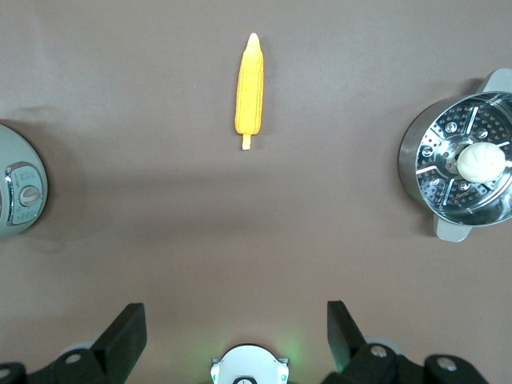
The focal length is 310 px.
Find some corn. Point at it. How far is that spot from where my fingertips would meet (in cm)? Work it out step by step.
Where the fingertips would meet: pixel (237, 305), depth ≈ 16.4 cm
Corn: pixel (250, 79), depth ≈ 55.8 cm
Ahead = object depth − fingertip depth = 55.8 − 16.4 = 39.4 cm
Right of the fingertips ≈ -0.2 cm
Down from the fingertips ≈ -26.5 cm
Straight-line distance = √(ahead² + right² + down²) = √(39.4² + (-0.2)² + (-26.5)²) = 47.5 cm
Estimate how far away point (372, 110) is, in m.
0.599
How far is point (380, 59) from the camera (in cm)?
57.9
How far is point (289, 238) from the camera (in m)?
0.665
